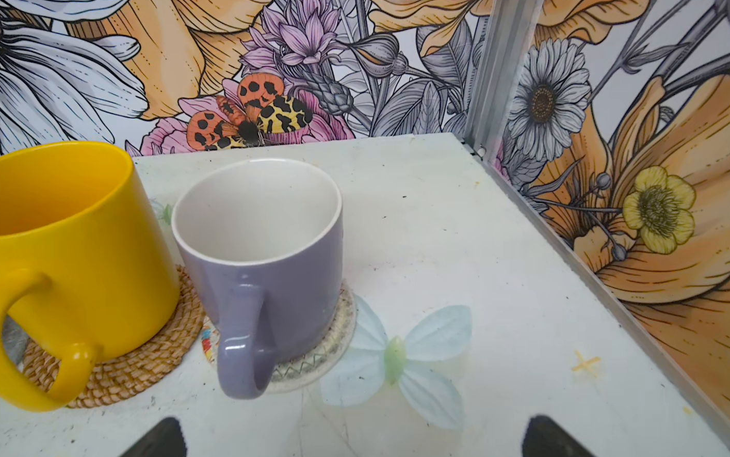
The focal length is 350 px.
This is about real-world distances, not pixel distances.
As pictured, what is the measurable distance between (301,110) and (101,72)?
21.2 centimetres

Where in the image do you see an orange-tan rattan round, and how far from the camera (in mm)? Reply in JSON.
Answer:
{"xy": [138, 371], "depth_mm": 201}

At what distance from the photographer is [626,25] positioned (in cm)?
30.2

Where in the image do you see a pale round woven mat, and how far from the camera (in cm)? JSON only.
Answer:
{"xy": [324, 361], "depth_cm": 21.5}

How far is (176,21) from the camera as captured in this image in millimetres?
352

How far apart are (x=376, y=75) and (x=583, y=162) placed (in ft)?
0.813

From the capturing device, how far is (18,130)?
1.226 feet

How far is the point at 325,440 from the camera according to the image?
18.4 centimetres

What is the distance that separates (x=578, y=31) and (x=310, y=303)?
36.1 centimetres

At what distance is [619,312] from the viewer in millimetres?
316

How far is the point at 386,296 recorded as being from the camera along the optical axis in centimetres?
25.8

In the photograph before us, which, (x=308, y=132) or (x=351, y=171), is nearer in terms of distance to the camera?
(x=351, y=171)

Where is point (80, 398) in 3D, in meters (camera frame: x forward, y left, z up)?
(0.188, 0.161, -0.090)

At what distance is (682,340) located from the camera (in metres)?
0.278

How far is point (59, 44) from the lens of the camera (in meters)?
0.339

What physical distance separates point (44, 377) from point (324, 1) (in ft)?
1.259

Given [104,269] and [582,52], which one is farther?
[582,52]

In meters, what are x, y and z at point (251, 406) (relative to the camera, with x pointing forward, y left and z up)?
(0.195, 0.066, -0.095)

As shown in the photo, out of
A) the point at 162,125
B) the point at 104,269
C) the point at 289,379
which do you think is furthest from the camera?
the point at 162,125
